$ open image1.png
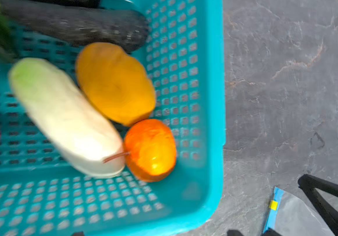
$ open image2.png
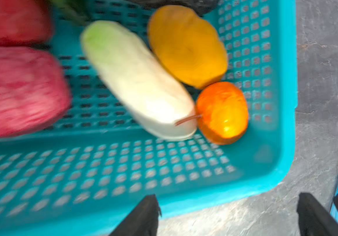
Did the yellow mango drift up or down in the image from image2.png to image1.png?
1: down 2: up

1: down

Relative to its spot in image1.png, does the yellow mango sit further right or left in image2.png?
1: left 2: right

2: right

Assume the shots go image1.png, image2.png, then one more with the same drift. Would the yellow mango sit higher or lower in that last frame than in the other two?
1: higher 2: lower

1: higher

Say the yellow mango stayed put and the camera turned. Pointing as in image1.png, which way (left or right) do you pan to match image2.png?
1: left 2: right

1: left

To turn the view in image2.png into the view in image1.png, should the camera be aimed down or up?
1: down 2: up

2: up

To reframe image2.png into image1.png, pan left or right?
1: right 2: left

1: right

